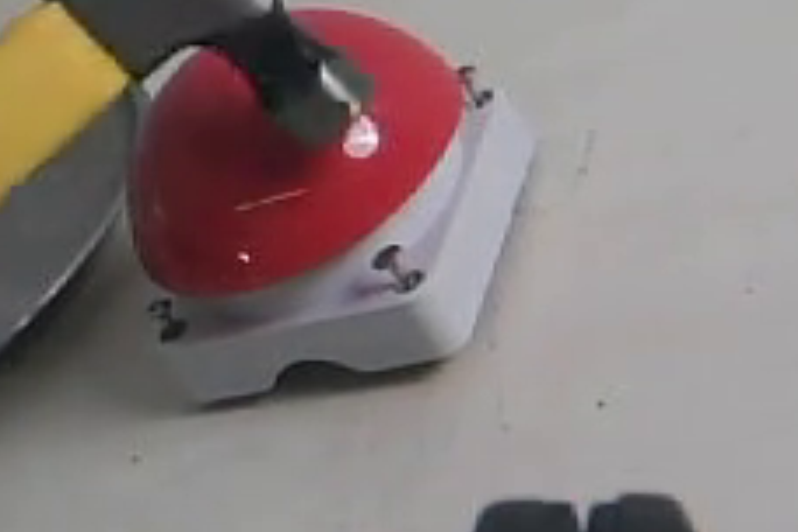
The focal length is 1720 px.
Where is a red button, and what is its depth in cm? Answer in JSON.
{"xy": [239, 211], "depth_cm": 41.1}
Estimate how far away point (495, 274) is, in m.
0.441
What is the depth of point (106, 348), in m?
0.495
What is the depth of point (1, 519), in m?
0.452
